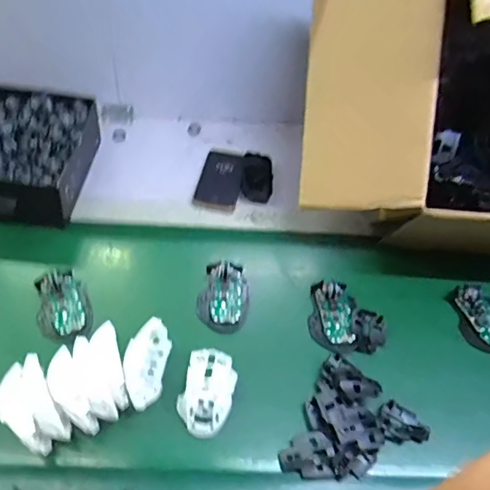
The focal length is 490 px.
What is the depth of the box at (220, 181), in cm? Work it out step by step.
Edge pixels: (228, 152), (213, 210)
Physical size ≈ 10.4 cm
Size in pixels = √((228 − 213)² + (210 − 152)²) = 60 px
Depth = focal length × physical size ÷ size in pixels = 490 × 10.4 ÷ 60 = 84.9 cm
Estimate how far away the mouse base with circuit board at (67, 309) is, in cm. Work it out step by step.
Edge pixels: (63, 270), (63, 340)
Physical size ≈ 10.2 cm
Size in pixels = 340 − 270 = 70 px
Depth = focal length × physical size ÷ size in pixels = 490 × 10.2 ÷ 70 = 71.4 cm
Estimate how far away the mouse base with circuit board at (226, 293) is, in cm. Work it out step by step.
Edge pixels: (223, 260), (223, 333)
Physical size ≈ 10.8 cm
Size in pixels = 333 − 260 = 73 px
Depth = focal length × physical size ÷ size in pixels = 490 × 10.8 ÷ 73 = 72.5 cm
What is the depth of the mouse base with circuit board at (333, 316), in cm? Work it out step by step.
Edge pixels: (333, 280), (333, 352)
Physical size ≈ 10.6 cm
Size in pixels = 352 − 280 = 72 px
Depth = focal length × physical size ÷ size in pixels = 490 × 10.6 ÷ 72 = 72.1 cm
